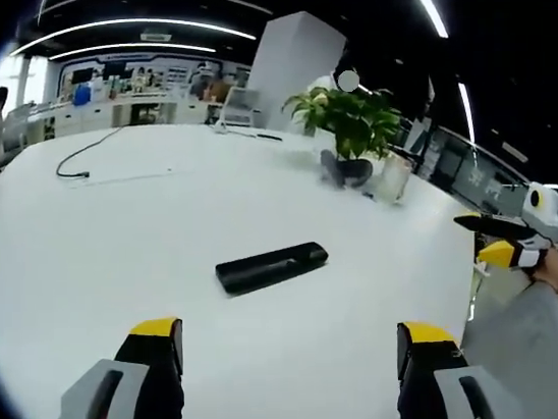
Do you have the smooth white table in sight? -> Yes
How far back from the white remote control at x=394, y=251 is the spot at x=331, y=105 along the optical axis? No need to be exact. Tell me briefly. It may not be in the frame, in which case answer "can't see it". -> can't see it
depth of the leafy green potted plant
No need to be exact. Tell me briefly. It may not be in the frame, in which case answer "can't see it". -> Maybe 59 centimeters.
